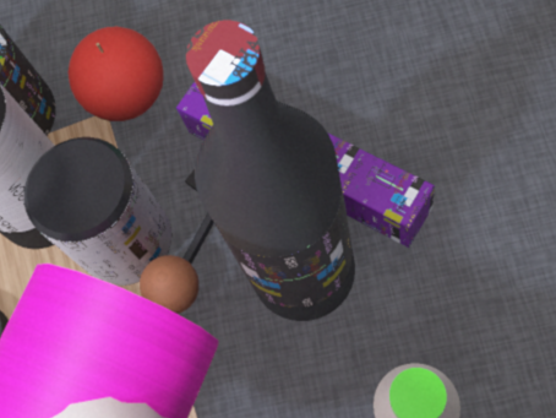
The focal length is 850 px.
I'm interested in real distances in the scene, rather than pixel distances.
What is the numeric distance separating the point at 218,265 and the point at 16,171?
0.163 meters

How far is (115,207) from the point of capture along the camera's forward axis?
0.534 m

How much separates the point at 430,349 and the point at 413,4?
281 millimetres

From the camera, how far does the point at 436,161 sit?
24.98 inches

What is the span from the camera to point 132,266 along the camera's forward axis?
59.9 centimetres

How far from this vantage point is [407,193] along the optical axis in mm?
582

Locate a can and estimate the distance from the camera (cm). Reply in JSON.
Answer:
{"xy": [97, 210], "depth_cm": 53.5}

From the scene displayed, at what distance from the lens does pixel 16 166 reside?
1.800 ft

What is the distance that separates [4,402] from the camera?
1.204 ft

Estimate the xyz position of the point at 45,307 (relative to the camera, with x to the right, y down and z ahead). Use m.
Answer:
(-0.106, 0.045, 0.382)

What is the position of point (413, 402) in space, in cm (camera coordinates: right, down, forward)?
(7.2, 10.3, 45.3)

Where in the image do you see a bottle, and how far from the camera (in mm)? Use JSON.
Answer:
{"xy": [270, 180], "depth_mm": 406}

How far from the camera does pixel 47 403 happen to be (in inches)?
14.25

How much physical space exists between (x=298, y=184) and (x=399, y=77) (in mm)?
277

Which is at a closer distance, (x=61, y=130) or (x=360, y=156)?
(x=360, y=156)

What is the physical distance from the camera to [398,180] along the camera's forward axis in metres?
0.586

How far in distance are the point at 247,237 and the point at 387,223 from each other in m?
0.178
